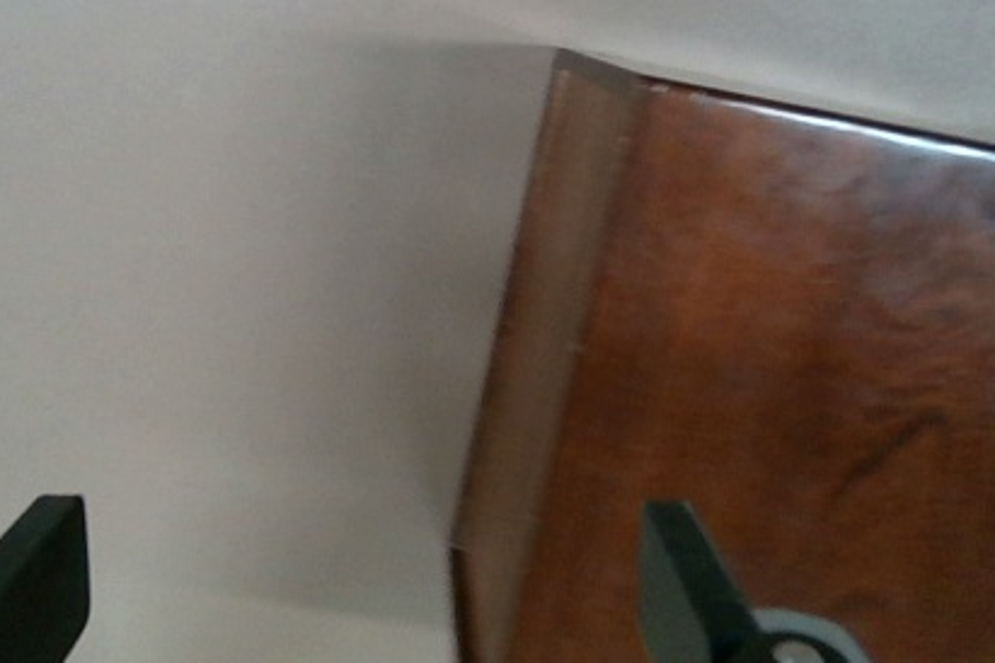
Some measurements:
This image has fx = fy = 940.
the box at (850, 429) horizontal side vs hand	right
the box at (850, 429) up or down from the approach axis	down
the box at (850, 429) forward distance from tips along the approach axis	0.227 metres
